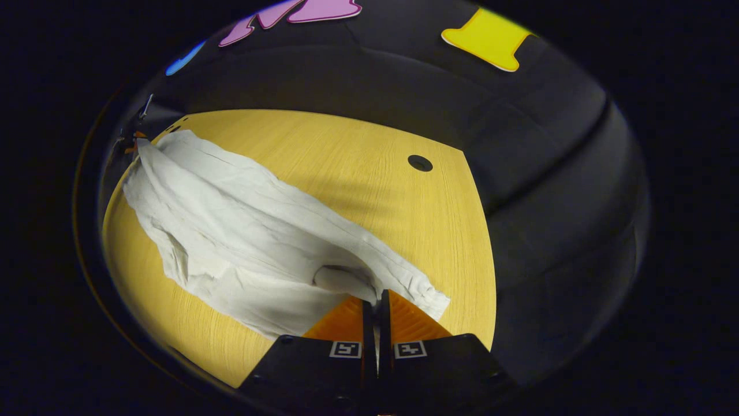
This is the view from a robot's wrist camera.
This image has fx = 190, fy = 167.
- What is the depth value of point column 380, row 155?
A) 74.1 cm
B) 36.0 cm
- B)
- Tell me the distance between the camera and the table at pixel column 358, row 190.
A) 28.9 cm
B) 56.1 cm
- A)
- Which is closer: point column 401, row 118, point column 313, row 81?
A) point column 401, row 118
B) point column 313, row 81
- B)
